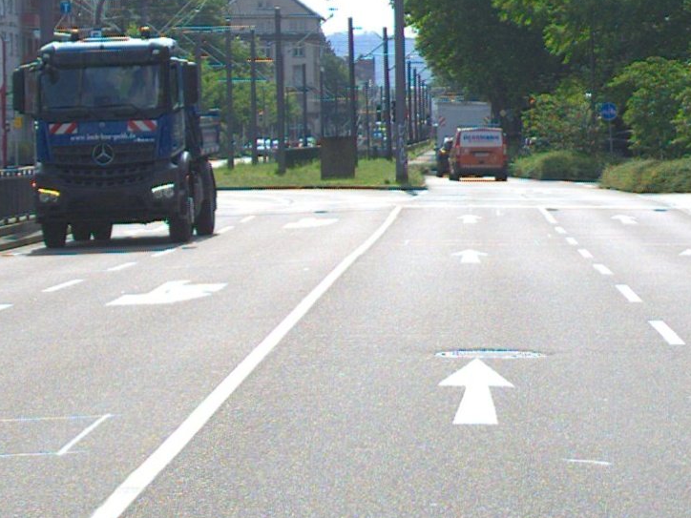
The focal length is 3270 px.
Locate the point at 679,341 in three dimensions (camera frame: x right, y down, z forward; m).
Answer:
(2.57, 0.63, 25.19)

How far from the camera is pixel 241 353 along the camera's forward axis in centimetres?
2414

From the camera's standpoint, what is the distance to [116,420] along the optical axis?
1860 centimetres

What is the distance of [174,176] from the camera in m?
53.9

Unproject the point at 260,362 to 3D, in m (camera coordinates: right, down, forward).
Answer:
(-0.60, 0.72, 22.94)

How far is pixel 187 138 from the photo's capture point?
53.8 metres

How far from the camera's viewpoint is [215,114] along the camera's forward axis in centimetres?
5410

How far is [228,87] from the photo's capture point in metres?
54.1

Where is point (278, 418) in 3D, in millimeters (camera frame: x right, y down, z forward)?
(-374, 887, 18352)

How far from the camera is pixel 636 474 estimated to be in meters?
15.7

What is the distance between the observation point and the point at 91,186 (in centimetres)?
5402

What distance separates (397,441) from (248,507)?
315 centimetres

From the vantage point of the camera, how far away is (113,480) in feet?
50.8
